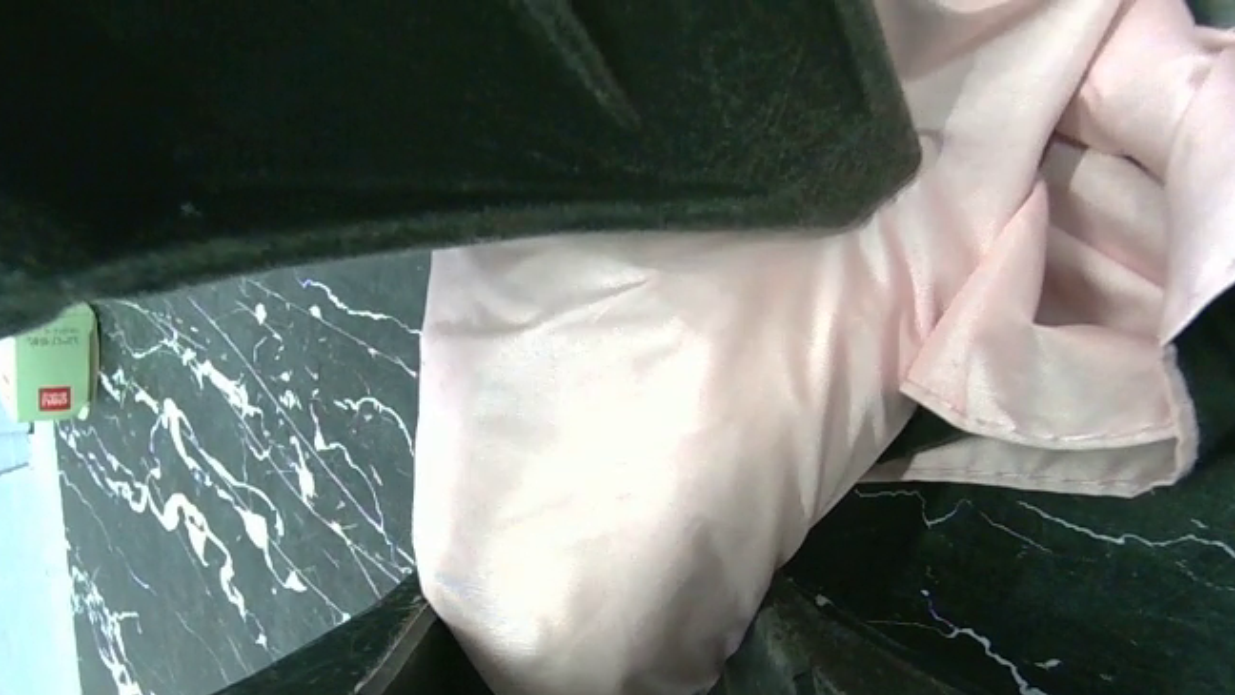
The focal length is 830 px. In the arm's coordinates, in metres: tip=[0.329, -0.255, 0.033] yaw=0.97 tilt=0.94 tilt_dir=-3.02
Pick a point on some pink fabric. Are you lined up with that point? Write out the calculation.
Pink fabric: at (679, 379)
Spot straight below the gripper: (667, 538)
Error right in the picture ≈ 0.039 m
Error up in the picture ≈ 0.039 m
Picture right, in the arm's axes = (cos(yaw), sin(yaw)) = (cos(0.97), sin(0.97)) = (0.565, 0.825)
Picture up, in the arm's axes = (-sin(yaw), cos(yaw)) = (-0.825, 0.565)
Move = error right × picture right + error up × picture up = 0.039 × (0.565, 0.825) + 0.039 × (-0.825, 0.565) = (-0.010, 0.054) m
Goal = tip + move = (0.329, -0.255) + (-0.010, 0.054) = (0.319, -0.201) m
Length of the move = √((-0.010)² + 0.054²) = 0.055 m
Lined up (within 0.02 m)? 0.055 ≥ 0.02, so no
